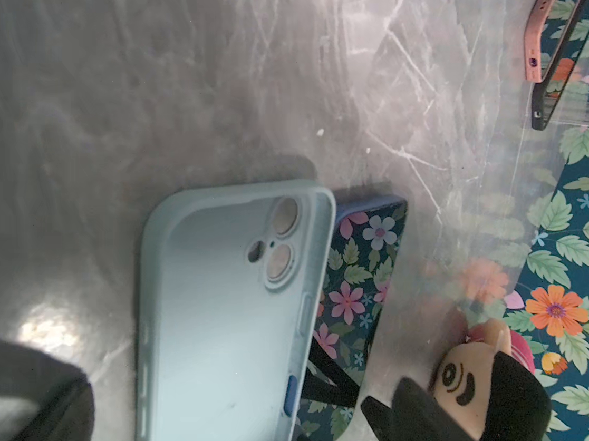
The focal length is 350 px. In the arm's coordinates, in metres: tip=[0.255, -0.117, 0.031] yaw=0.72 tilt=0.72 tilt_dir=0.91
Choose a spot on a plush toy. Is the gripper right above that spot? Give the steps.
Plush toy: at (484, 385)
Spot straight below the gripper: (180, 339)
Gap right in the picture ≈ 0.300 m
Gap up in the picture ≈ -0.192 m
Picture right, in the arm's axes = (cos(yaw), sin(yaw)) = (cos(0.72), sin(0.72)) = (0.752, 0.659)
Picture up, in the arm's axes = (-sin(yaw), cos(yaw)) = (-0.659, 0.752)
Move = gap right × picture right + gap up × picture up = 0.300 × (0.752, 0.659) + (-0.192) × (-0.659, 0.752) = (0.352, 0.053) m
Goal = tip + move = (0.255, -0.117) + (0.352, 0.053) = (0.607, -0.064) m
Distance to move = √(0.352² + 0.053²) = 0.356 m
Lined up (within 0.02 m)? 0.356 ≥ 0.02, so no
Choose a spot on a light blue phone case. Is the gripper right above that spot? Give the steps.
Light blue phone case: at (224, 322)
Spot straight below the gripper: (180, 339)
Gap right in the picture ≈ 0.018 m
Gap up in the picture ≈ -0.004 m
Picture right, in the arm's axes = (cos(yaw), sin(yaw)) = (cos(0.72), sin(0.72)) = (0.752, 0.659)
Picture up, in the arm's axes = (-sin(yaw), cos(yaw)) = (-0.659, 0.752)
Move = gap right × picture right + gap up × picture up = 0.018 × (0.752, 0.659) + (-0.004) × (-0.659, 0.752) = (0.016, 0.009) m
Goal = tip + move = (0.255, -0.117) + (0.016, 0.009) = (0.271, -0.108) m
Distance to move = √(0.016² + 0.009²) = 0.018 m
Lined up (within 0.02 m)? 0.018 < 0.02, so yes
